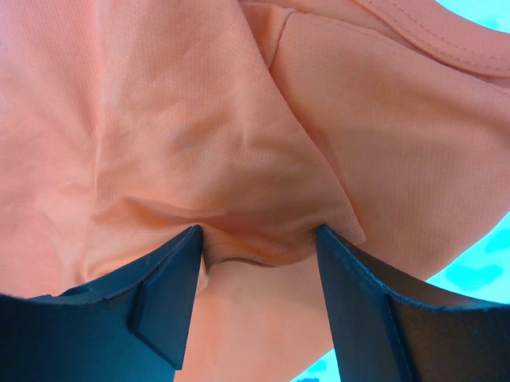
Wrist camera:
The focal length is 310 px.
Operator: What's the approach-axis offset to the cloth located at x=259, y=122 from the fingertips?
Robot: 19 mm
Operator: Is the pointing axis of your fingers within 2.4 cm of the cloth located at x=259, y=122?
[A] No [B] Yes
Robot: [A]
